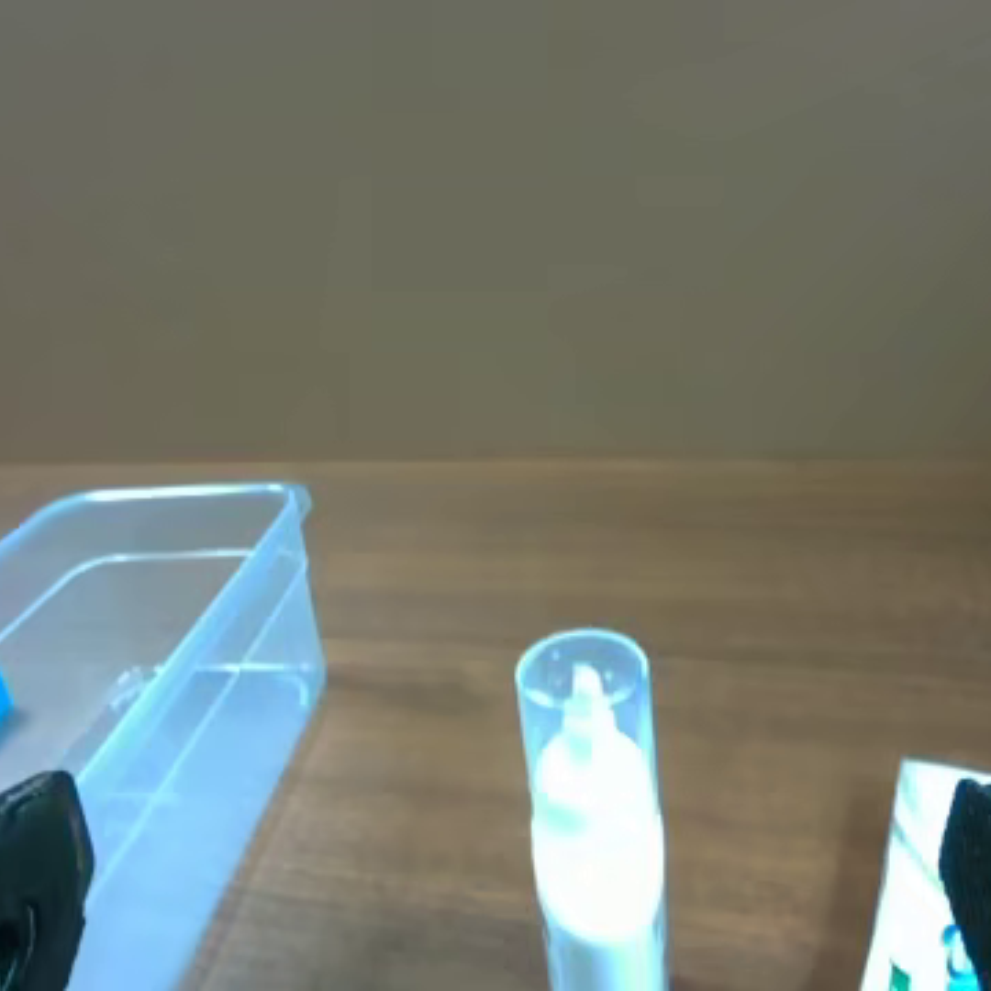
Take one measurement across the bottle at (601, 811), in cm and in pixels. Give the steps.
Actual size ≈ 2.8 cm
Opposite edges: (531, 817), (658, 807)
Size in pixels = √((658 − 531)² + (817 − 807)²) = 127 px
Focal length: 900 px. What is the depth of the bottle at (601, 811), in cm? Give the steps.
Depth = focal length × actual size / size in pixels = 900 × 2.8 / 127 = 19.8 cm
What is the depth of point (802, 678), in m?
0.39
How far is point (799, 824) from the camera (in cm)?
31.9
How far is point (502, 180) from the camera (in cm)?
55.1
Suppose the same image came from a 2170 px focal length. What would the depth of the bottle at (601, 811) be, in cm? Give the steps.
Depth = focal length × actual size / size in pixels = 2170 × 2.8 / 127 = 47.8 cm
